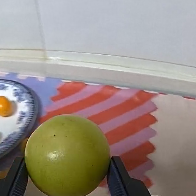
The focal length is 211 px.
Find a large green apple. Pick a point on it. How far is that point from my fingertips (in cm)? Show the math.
Where the fingertips would meet: pixel (69, 162), depth ~ 12.9 cm
Large green apple: pixel (66, 156), depth ~ 9.7 cm
Ahead = object depth - fingertip depth = 9.7 - 12.9 = -3.2 cm
Right of the fingertips ~ -0.1 cm
Down from the fingertips ~ -1.2 cm
Straight-line distance = sqrt(ahead**2 + right**2 + down**2) = sqrt((-3.2)**2 + (-0.1)**2 + (-1.2)**2) = 3.4 cm
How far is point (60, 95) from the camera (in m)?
0.37
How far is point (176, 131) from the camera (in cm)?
28.0
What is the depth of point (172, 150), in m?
0.26
